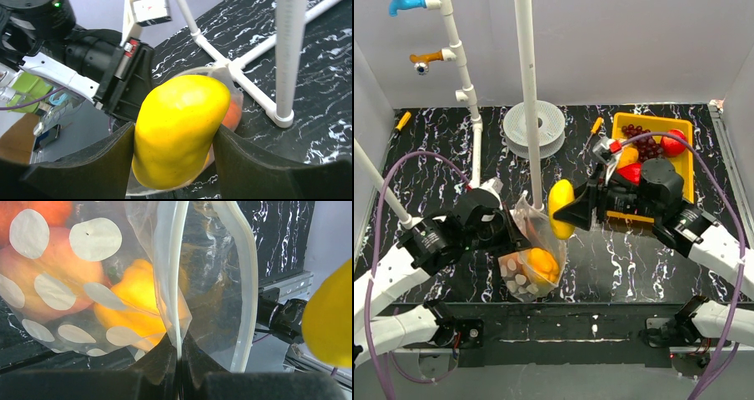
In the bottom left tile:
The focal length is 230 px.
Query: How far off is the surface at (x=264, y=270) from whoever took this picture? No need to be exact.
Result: approximately 54 centimetres
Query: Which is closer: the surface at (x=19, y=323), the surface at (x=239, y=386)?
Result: the surface at (x=239, y=386)
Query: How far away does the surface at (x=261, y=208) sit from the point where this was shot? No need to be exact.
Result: approximately 46 centimetres
